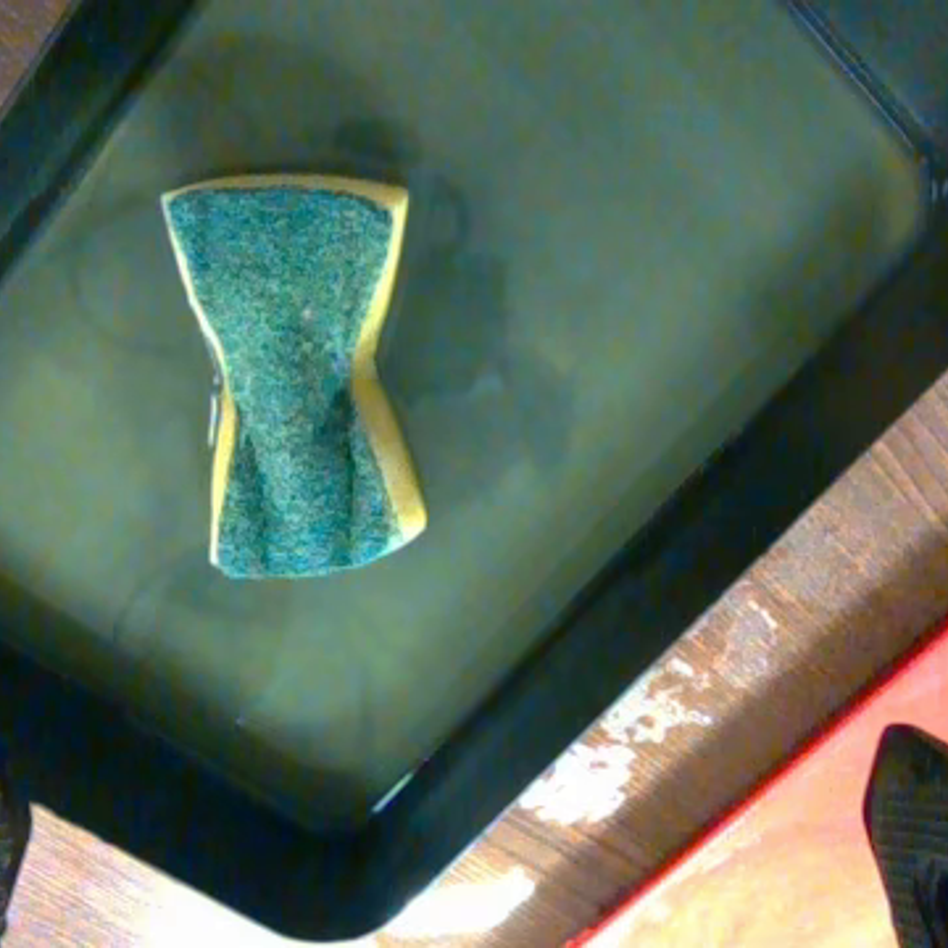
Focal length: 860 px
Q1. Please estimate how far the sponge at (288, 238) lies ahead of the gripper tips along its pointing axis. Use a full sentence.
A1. The approach depth from the fingertips to the sponge at (288, 238) is about 11.3cm.

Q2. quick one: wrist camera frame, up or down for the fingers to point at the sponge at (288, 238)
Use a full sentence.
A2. In this camera frame, the fingers aim at the sponge at (288, 238) once they move up.

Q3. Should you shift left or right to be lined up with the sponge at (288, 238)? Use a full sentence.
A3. From the hand's current position, the sponge at (288, 238) is to the left.

